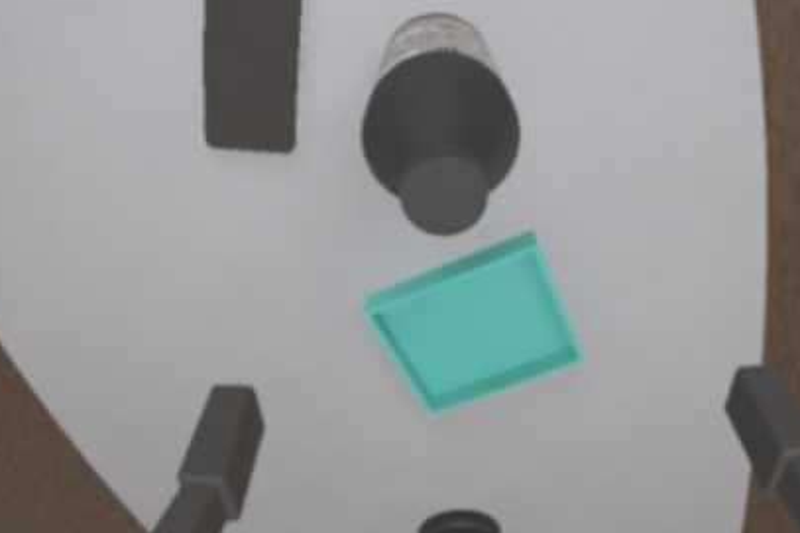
Q: Give the along-axis distance from the fingertip plane to the tray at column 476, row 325.
A: 31.0 cm
Q: Give the along-axis distance from the fingertip plane to the bottle.
A: 13.8 cm
Q: Give the along-axis distance from the fingertip plane to the phone.
A: 30.1 cm
Q: Give the along-axis distance from the fingertip plane to the surface at column 466, row 353.
A: 31.1 cm
Q: How far to the left or right of where the gripper is pointing is the phone?
A: left 12.6 cm
